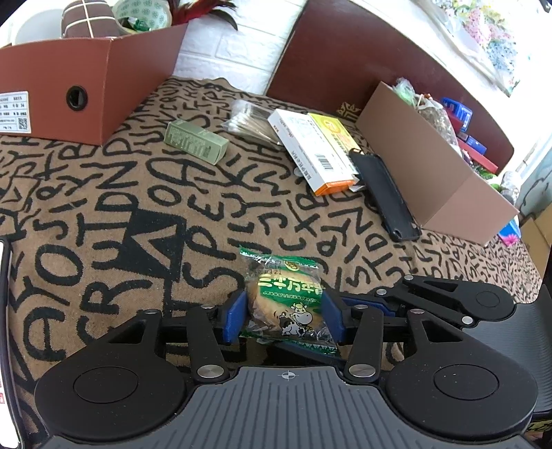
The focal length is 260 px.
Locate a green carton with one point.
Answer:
[195, 141]

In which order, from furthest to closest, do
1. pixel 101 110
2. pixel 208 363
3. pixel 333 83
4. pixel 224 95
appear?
pixel 333 83, pixel 224 95, pixel 101 110, pixel 208 363

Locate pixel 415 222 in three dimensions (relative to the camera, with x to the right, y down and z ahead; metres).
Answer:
(0.183, -0.017, 0.334)

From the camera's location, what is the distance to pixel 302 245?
224mm

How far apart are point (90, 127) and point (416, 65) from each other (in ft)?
1.973

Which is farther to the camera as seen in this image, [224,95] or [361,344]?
[224,95]

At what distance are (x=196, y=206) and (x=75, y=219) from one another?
100mm

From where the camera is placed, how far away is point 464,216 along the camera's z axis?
34.1 cm

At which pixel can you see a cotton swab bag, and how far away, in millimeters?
(251, 121), 285 millimeters

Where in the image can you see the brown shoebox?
(58, 93)

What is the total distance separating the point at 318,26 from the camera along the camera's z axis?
358 mm

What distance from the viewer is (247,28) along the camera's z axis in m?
0.356

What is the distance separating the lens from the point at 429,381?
51 millimetres

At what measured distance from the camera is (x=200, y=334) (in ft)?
0.258

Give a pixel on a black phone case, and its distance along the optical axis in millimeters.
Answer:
(383, 193), 323 millimeters

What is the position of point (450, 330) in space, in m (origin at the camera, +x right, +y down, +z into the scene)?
(0.060, 0.035, 0.075)

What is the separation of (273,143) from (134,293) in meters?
0.231

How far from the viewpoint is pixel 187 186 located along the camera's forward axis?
0.679 feet

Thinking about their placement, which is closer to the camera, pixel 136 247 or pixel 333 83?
pixel 136 247

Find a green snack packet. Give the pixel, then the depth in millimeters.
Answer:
[288,300], 145 millimeters

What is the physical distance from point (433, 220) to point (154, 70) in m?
0.446

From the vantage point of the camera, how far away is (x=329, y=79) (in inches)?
17.69
